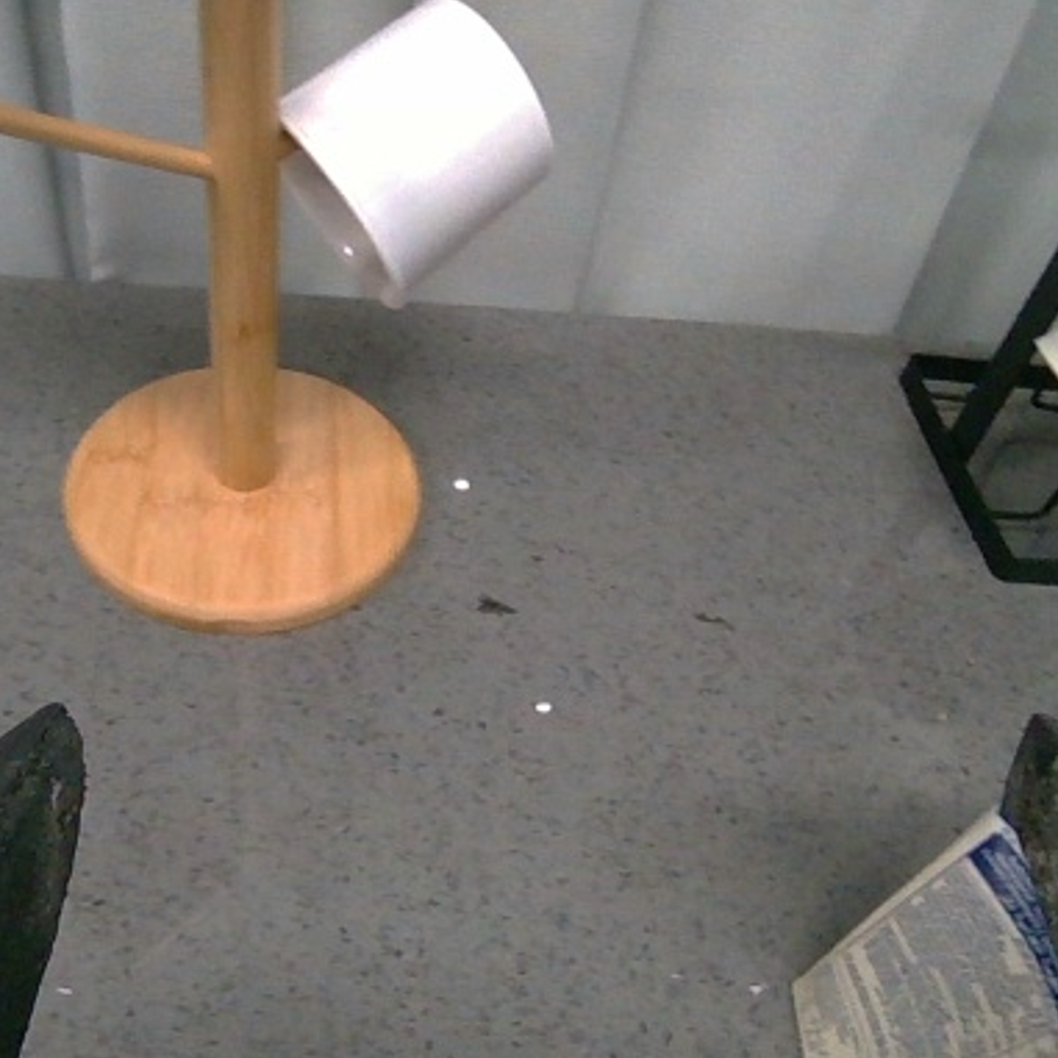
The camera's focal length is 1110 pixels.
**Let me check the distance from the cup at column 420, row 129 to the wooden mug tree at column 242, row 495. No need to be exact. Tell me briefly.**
About 0.15 meters, straight-line.

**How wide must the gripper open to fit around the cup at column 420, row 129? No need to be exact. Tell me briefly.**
0.06 meters wide.

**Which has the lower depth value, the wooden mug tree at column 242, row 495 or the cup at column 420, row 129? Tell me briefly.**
the cup

